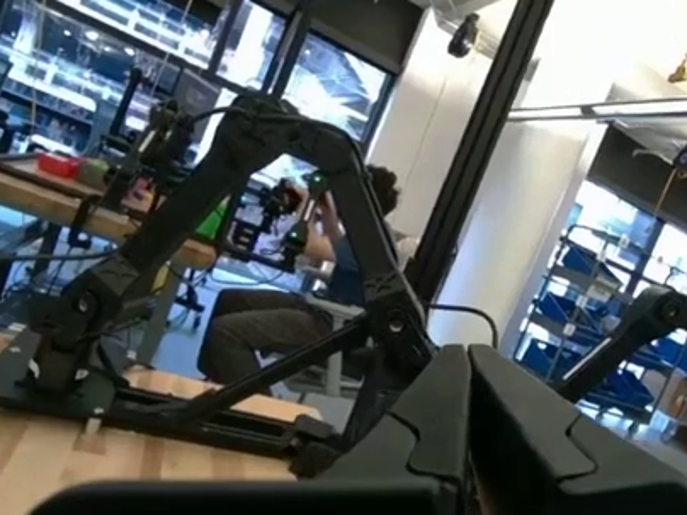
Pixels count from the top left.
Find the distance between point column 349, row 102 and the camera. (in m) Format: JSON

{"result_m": 4.73}

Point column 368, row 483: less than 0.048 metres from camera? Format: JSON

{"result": true}

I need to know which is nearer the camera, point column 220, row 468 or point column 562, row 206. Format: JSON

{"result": "point column 220, row 468"}

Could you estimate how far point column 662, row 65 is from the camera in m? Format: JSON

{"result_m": 3.26}

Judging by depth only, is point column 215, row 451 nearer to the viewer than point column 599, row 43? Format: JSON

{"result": true}

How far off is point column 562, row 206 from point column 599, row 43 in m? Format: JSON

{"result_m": 1.26}

